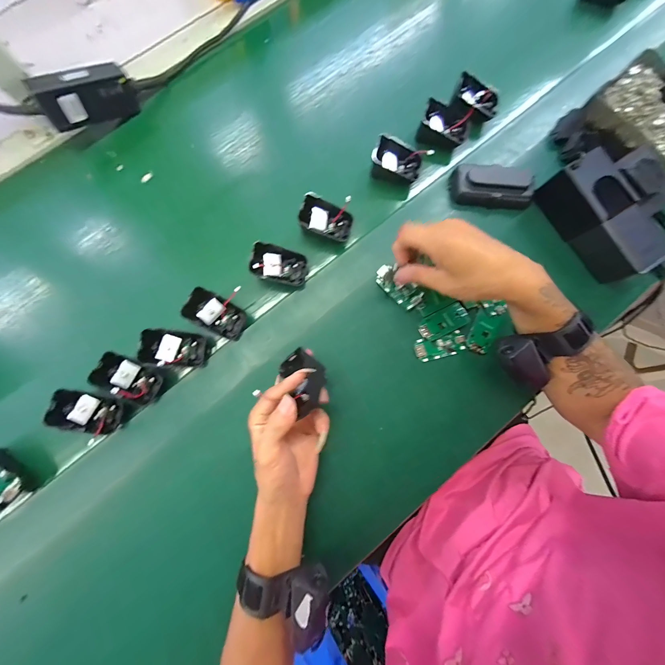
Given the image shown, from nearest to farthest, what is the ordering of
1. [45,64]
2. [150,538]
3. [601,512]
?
[601,512] < [45,64] < [150,538]

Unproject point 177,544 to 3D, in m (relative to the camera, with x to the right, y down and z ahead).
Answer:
(-0.376, 0.515, 0.693)

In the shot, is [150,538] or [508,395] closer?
[508,395]

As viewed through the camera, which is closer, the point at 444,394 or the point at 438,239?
the point at 438,239

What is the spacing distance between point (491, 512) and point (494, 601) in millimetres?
99

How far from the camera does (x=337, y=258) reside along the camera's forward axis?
37.8 centimetres

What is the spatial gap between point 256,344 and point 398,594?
0.415m

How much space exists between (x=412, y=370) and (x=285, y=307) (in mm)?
179

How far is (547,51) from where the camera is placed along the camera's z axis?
2.042 ft

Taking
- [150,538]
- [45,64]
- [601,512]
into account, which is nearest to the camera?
[601,512]

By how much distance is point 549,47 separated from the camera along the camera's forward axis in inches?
24.20

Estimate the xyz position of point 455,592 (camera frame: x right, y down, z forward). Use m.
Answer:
(0.150, 0.318, 0.349)

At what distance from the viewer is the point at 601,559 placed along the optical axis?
23.6 centimetres

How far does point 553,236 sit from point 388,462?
0.378 metres

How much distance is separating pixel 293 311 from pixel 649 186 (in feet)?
1.506

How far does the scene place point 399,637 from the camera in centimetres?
38.3

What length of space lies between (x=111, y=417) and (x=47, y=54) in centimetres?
59.3

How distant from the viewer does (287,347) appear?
1.186 feet

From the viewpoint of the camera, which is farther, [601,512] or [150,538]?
[150,538]

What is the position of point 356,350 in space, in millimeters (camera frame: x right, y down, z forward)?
(31, 23, 373)

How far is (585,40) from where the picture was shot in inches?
21.49

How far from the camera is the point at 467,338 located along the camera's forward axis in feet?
1.182

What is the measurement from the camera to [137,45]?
46.3 cm
